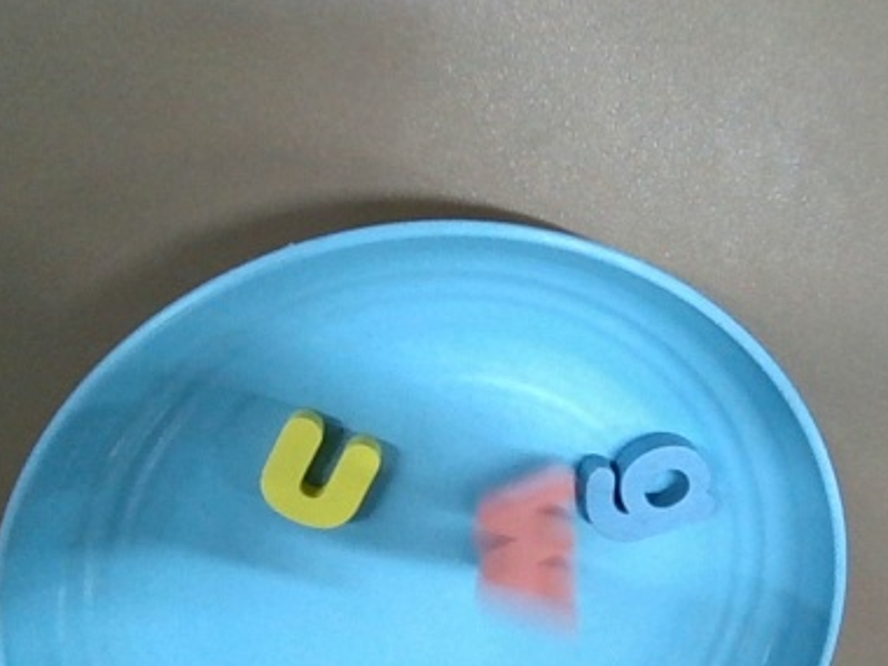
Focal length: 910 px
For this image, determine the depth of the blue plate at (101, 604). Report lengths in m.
0.205 metres
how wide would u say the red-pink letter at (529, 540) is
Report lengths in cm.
2.4 centimetres
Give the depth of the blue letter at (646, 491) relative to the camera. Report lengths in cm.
22.8 centimetres
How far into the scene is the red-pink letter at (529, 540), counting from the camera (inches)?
9.0 inches
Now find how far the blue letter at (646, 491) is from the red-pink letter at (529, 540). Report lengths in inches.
1.3 inches
